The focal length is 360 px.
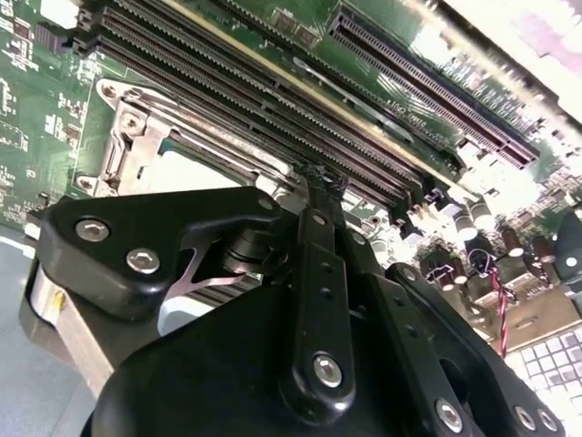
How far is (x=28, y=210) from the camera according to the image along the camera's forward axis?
0.191 m

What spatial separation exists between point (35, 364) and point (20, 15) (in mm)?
153

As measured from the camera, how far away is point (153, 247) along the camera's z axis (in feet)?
0.249

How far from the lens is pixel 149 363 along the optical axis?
0.057m

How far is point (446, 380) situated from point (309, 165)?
99 millimetres

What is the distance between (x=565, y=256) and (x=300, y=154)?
0.130 meters

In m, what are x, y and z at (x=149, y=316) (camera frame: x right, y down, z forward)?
(-0.028, 0.020, 0.073)

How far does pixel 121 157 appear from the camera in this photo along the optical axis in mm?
153

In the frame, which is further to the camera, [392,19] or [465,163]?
[465,163]

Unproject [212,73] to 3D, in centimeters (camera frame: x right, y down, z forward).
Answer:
(-2.7, -5.0, 12.6)

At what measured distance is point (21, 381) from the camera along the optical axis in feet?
0.547

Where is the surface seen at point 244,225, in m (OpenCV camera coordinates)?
(-0.013, 0.002, 0.104)

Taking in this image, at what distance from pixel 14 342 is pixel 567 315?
0.257m

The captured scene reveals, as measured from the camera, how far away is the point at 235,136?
14.4 centimetres

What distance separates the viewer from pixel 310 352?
64 millimetres

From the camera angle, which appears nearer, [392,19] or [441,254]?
[392,19]

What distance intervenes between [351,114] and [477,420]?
0.326 feet

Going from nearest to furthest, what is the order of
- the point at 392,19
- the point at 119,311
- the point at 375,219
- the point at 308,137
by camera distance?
1. the point at 119,311
2. the point at 392,19
3. the point at 308,137
4. the point at 375,219

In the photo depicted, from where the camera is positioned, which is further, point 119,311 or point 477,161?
point 477,161

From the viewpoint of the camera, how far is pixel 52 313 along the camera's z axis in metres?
0.075

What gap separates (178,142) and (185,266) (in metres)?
0.068

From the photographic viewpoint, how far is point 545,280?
0.168m

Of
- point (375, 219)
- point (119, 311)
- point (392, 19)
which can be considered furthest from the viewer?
point (375, 219)
